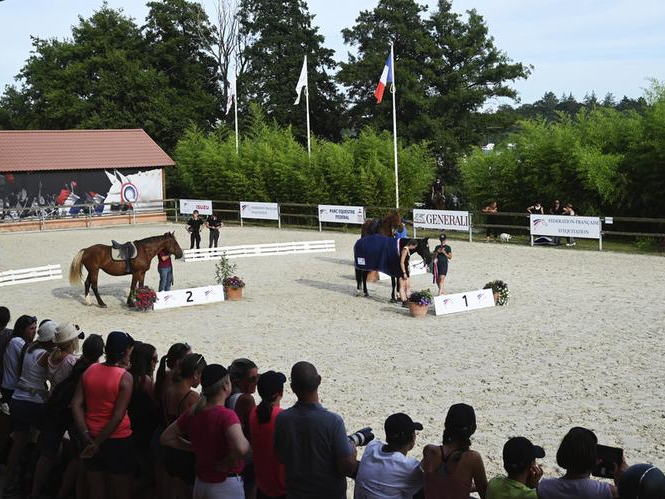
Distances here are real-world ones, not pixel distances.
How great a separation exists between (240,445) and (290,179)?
99.2 ft

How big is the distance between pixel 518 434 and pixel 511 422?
41 cm

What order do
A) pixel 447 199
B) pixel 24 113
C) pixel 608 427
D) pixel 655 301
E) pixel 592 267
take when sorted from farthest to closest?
pixel 24 113 → pixel 447 199 → pixel 592 267 → pixel 655 301 → pixel 608 427

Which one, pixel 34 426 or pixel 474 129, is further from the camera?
pixel 474 129

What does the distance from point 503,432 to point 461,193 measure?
110 ft

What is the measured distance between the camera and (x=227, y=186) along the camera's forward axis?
3743 centimetres

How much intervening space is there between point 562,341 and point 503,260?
903 cm

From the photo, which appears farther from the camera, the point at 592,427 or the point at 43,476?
the point at 592,427

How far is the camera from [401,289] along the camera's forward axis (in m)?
16.1

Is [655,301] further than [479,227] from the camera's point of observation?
No

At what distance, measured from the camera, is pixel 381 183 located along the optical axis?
3193cm

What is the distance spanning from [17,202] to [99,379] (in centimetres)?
3251

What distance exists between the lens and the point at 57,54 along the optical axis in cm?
5158

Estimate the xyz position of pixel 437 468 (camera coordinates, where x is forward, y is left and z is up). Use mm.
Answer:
(4290, -538, -1121)

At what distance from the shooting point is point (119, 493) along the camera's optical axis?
5481 millimetres

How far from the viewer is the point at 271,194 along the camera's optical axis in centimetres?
3587

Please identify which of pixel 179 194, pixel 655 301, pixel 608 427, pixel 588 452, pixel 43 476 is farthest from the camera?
pixel 179 194

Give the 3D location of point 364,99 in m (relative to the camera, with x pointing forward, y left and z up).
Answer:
(48.94, -1.87, 8.76)

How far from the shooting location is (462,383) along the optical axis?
10.4 m

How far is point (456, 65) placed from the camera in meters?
46.8

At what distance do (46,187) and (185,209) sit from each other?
6.14 m

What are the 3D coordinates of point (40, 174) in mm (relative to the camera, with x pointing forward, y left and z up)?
(36064, 12580, 3231)

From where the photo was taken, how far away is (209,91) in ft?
180
